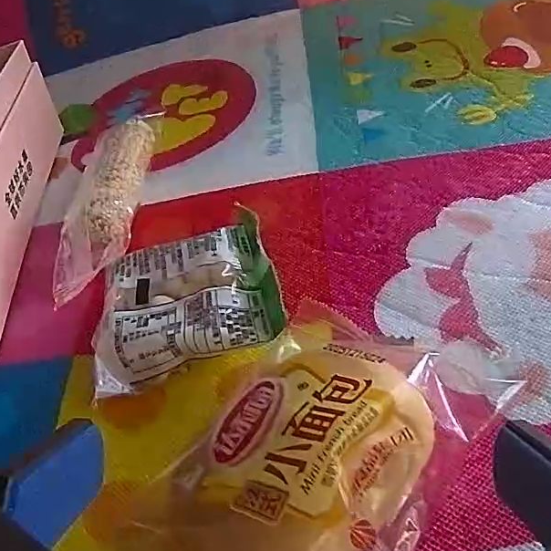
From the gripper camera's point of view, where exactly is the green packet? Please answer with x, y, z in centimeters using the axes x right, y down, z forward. (-3.2, 0.9, 23.6)
